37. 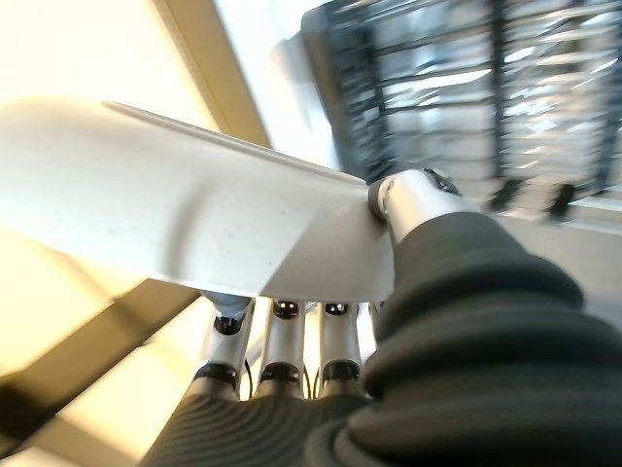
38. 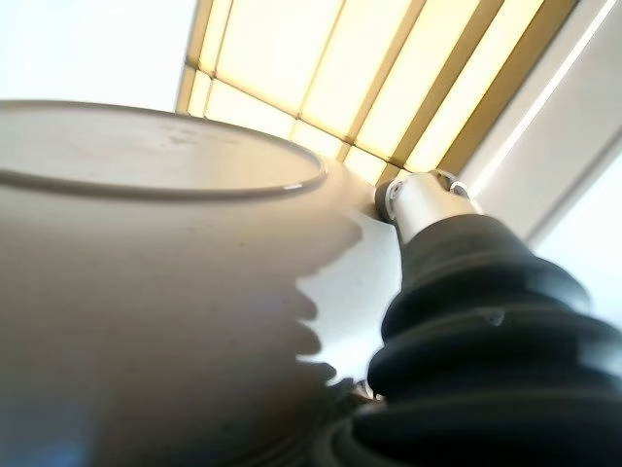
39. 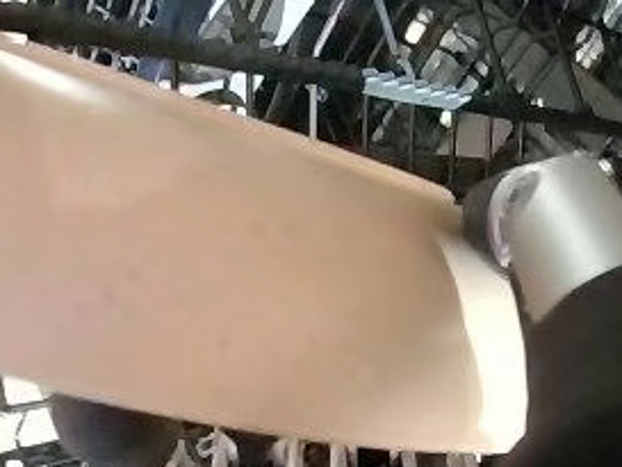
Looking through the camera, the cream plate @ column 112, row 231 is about 97 mm away.
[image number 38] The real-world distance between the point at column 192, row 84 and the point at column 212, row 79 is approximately 43 mm.
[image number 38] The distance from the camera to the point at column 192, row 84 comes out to 655 mm.
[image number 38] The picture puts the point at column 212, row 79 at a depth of 656 mm.
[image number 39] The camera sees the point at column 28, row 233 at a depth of 95 mm.
